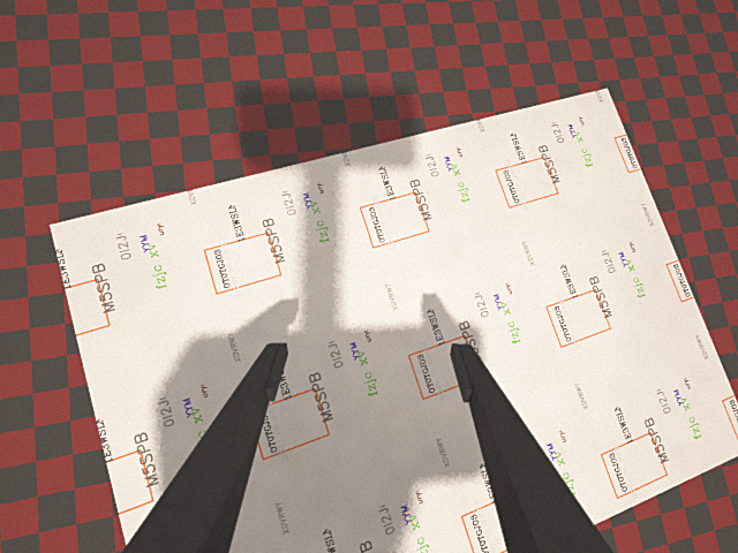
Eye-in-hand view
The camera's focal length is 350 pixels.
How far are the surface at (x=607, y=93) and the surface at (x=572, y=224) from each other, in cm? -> 8.4 cm.
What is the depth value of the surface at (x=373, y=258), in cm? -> 17.2 cm.
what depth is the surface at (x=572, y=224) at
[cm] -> 18.8 cm.
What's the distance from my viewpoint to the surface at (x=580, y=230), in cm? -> 18.8 cm.
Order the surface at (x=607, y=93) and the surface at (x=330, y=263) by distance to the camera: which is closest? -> The surface at (x=330, y=263).
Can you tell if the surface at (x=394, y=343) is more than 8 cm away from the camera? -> Yes.
